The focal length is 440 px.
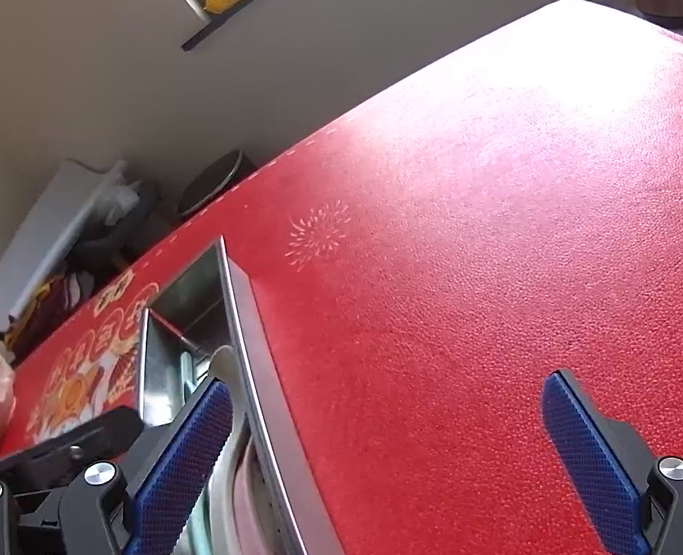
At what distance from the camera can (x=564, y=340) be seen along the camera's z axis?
16.5 centimetres

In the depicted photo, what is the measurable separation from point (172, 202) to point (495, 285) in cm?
128.2

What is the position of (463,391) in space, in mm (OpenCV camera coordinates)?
(52, 50, 180)

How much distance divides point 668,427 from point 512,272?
0.109 meters

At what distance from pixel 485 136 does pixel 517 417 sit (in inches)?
8.32

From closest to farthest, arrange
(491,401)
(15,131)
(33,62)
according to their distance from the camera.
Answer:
1. (491,401)
2. (33,62)
3. (15,131)

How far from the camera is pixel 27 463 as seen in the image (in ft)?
0.361

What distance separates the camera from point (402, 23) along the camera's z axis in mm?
1014

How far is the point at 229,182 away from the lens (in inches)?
42.16

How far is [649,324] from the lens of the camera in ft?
0.472

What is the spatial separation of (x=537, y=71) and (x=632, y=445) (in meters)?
0.335

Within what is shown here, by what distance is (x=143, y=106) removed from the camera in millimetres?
1117

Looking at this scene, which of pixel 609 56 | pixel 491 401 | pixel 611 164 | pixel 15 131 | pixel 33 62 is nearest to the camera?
pixel 491 401

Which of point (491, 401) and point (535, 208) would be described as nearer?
point (491, 401)

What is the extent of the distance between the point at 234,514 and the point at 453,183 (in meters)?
0.234

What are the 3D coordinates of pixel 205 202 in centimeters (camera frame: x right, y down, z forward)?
(-34.9, -18.9, 107.3)

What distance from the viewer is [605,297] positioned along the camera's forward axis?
16.5 centimetres

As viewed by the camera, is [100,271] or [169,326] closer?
[169,326]

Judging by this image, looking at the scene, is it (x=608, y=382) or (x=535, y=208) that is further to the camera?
(x=535, y=208)

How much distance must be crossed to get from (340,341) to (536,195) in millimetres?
138

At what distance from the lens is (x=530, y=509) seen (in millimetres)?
131

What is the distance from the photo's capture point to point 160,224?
1.256 metres

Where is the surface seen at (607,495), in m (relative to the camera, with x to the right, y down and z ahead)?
(0.052, 0.045, 0.069)
